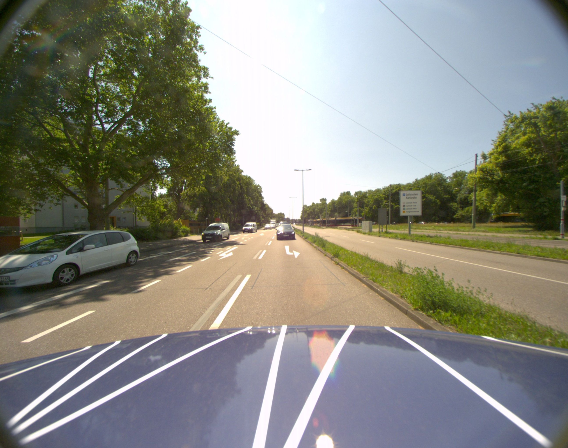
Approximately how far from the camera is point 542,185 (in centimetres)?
2206

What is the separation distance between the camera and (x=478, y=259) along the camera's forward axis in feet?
29.2

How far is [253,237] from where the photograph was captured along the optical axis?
23.6 metres

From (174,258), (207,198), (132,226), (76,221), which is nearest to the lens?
(174,258)

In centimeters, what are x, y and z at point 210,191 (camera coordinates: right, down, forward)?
(-1254, -594, 3367)

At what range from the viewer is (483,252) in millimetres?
10503

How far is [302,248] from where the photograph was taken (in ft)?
42.2

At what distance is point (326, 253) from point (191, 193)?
3405 cm

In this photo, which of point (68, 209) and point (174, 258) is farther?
point (68, 209)

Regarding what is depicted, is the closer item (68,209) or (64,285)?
(64,285)

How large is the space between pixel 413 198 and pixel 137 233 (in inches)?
1000

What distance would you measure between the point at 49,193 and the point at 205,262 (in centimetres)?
2194

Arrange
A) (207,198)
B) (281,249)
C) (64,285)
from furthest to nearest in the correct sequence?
(207,198) → (281,249) → (64,285)

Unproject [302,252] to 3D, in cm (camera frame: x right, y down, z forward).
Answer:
(97, 149, 1110)

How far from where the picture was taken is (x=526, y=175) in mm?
22910

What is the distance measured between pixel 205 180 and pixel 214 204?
472cm

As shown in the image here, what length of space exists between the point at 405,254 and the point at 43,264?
13536mm

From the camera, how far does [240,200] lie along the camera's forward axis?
47.0m

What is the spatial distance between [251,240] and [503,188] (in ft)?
99.1

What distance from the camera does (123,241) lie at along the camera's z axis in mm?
7855

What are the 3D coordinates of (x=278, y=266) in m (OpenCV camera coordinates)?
(-0.26, 1.56, 7.82)

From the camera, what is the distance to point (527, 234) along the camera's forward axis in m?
19.5

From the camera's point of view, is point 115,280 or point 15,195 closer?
point 115,280
